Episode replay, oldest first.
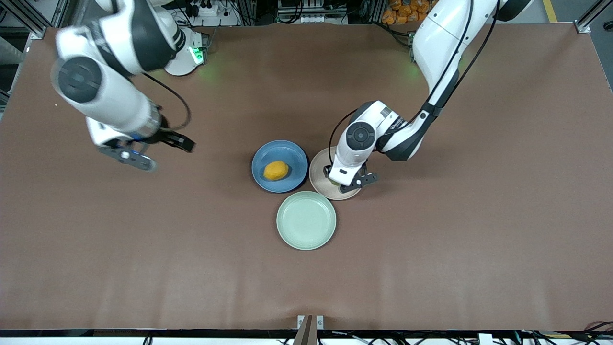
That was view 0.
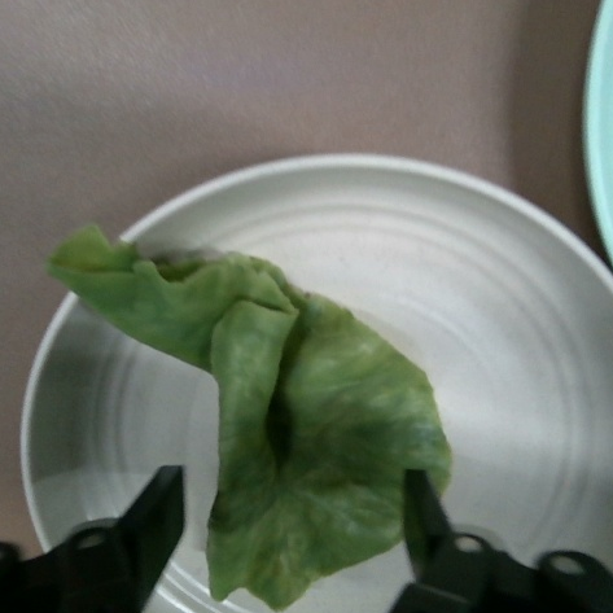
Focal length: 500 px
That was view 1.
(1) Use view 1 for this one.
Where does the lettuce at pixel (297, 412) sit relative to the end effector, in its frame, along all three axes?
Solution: right by 2 millimetres, then up by 34 millimetres, then back by 11 millimetres
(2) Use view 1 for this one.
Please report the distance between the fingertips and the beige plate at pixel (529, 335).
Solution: 92 millimetres
